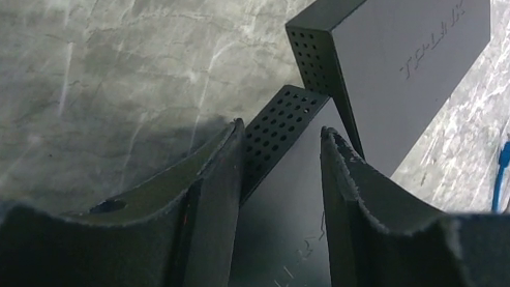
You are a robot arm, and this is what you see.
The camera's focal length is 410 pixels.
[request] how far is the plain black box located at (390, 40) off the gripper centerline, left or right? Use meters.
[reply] 0.048 meters right
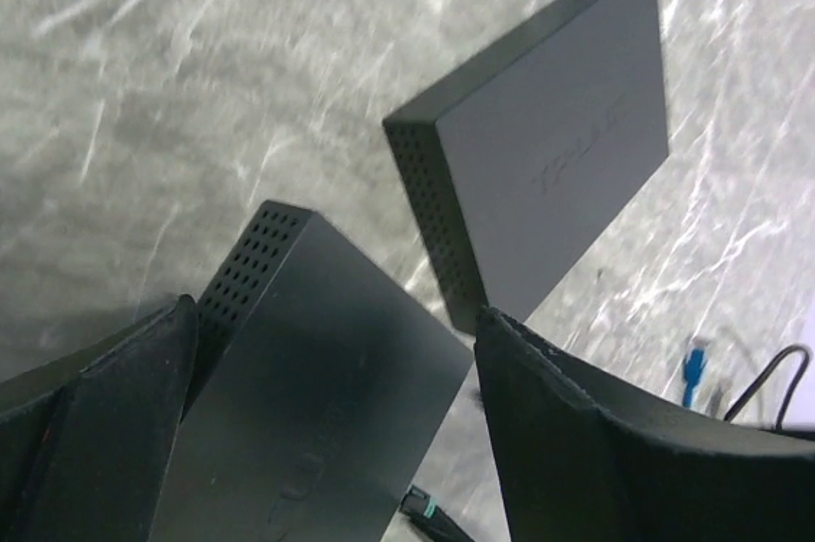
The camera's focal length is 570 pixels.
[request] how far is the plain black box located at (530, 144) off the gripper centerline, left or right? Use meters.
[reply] 0.069 meters right
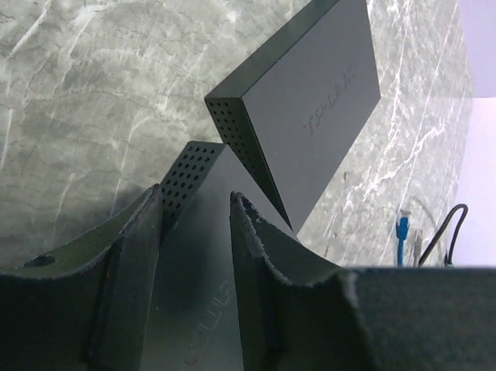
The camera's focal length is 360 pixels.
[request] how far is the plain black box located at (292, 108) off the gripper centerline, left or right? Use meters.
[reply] 0.051 meters right
